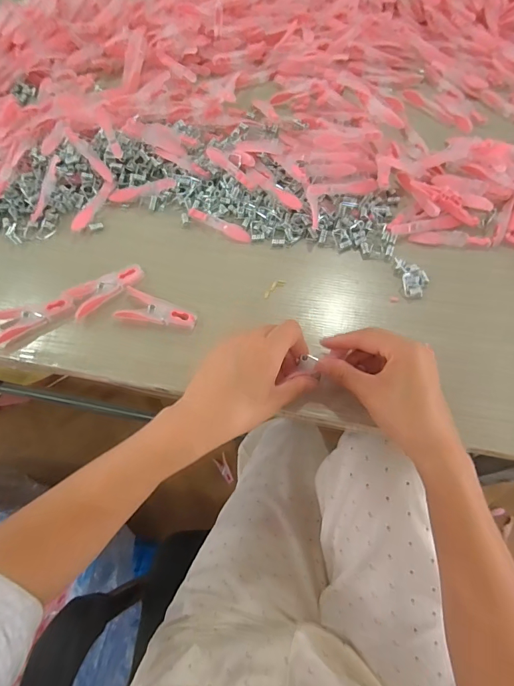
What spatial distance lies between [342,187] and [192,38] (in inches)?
13.14

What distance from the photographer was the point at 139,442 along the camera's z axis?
0.943 feet

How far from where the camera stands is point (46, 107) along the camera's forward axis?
490mm

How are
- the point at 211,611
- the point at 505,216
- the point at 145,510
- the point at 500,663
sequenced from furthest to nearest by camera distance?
the point at 145,510
the point at 211,611
the point at 505,216
the point at 500,663

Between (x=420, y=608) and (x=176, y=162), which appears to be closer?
(x=420, y=608)

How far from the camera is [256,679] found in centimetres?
34.5

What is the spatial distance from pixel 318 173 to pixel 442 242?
0.16 m

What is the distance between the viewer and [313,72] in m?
0.52

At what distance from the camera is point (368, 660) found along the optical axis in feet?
1.21

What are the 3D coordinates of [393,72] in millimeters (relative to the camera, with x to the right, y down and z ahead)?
(181, -358, 518)

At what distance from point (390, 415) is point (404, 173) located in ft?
0.97

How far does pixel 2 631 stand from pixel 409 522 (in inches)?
12.26

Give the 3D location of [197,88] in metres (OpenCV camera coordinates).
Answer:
(-0.082, -0.351, 0.539)

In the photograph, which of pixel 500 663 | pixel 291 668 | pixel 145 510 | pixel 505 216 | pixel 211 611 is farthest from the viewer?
pixel 145 510

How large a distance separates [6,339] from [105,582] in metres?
0.44

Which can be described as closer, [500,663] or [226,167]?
[500,663]

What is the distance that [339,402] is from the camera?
0.34 meters

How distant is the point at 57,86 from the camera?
535 mm

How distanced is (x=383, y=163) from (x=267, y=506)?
0.44 meters

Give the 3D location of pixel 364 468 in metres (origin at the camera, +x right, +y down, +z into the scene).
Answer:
(0.102, 0.119, 0.372)

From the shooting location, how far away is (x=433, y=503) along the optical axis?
0.930 ft

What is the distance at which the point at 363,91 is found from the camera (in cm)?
48.9

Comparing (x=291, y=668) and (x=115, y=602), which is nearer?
(x=291, y=668)
